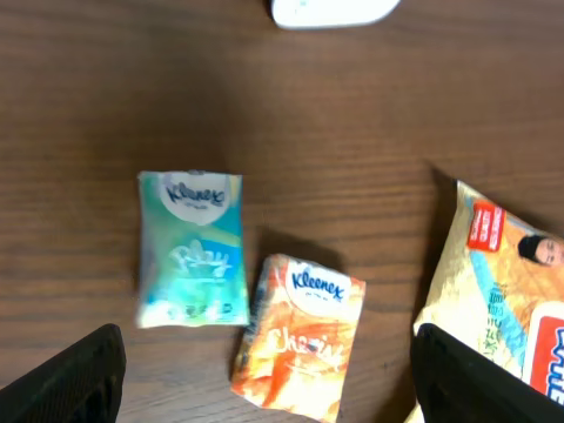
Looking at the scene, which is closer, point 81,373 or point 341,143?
point 81,373

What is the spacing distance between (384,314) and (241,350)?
97 mm

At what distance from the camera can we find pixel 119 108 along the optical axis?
20.7 centimetres

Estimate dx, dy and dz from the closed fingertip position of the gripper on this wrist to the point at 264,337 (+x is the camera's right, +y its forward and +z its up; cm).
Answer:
(-0.3, 9.1, -2.8)

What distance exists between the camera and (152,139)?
0.210 meters

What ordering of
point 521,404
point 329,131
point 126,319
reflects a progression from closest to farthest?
point 521,404 → point 126,319 → point 329,131

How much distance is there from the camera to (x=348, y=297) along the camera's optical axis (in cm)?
20.1

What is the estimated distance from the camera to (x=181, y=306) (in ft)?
0.558

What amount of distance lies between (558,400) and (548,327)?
3.4cm

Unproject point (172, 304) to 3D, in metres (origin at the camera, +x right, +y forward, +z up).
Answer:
(-0.049, 0.169, -0.042)

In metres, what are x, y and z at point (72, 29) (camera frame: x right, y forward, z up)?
(-0.117, 0.206, 0.101)

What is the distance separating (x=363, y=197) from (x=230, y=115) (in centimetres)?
9.8

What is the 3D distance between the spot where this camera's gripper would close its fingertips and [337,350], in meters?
0.110

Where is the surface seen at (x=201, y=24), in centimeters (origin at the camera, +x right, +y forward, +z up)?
(-4.9, 23.1, 11.5)

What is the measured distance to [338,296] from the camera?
199 mm

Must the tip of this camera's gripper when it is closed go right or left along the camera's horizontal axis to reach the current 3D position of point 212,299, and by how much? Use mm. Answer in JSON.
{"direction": "left", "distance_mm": 27}

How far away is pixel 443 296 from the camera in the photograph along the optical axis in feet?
0.748

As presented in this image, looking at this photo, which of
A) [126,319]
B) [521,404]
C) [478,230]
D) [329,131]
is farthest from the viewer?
[329,131]

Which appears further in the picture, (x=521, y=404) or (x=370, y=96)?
(x=370, y=96)

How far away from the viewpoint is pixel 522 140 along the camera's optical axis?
0.300 metres

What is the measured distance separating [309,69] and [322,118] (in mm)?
33

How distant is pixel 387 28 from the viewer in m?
0.275

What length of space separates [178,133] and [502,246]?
7.62 inches

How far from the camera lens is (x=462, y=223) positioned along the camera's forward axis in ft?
0.778

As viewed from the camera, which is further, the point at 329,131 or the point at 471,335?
the point at 329,131

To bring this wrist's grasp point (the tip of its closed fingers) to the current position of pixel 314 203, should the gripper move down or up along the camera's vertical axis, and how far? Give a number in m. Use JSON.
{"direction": "up", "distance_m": 0.039}
